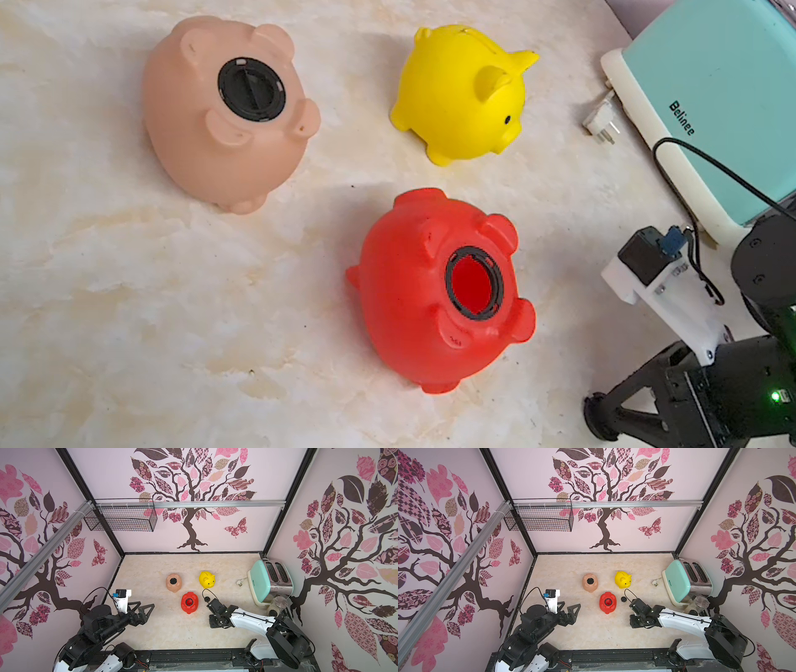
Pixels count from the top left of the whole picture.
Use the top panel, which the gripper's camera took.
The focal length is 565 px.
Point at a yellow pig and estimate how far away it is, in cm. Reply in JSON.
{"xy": [463, 102], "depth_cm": 47.2}
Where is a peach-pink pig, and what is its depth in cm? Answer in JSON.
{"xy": [226, 110], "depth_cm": 33.8}
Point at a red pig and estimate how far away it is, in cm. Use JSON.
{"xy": [434, 294], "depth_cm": 33.0}
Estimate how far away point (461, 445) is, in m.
0.39
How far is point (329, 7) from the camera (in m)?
0.58
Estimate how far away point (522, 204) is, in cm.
54.5
